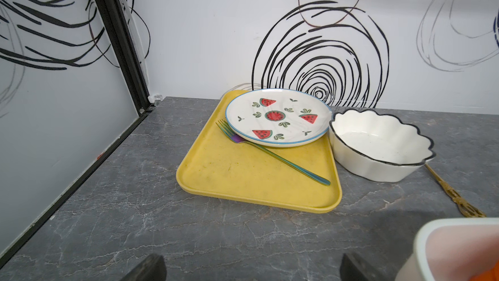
<question>From the fingertips, how far forward (along the gripper axis) is the yellow tray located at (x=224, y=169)?</question>
<answer>0.180 meters.</answer>
<question>Gripper pointing at the teal fork with under 0.04 meters of offset from its axis?</question>
<answer>No.</answer>
<question>The yellow tray, relative to the gripper: left side or right side?</question>
<answer>Left.</answer>
<question>Advance the TCP 0.2 meters along its approach direction: would it remain short of the teal fork?</question>
<answer>Yes.</answer>
